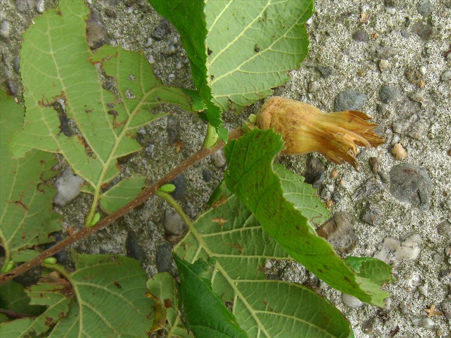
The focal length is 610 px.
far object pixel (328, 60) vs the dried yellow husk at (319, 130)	Pixel (328, 60)
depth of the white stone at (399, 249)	24.1 cm
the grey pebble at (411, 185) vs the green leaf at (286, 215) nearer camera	The green leaf
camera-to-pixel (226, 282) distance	22.6 cm
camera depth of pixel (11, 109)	24.7 cm
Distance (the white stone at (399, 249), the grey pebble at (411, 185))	2.6 cm
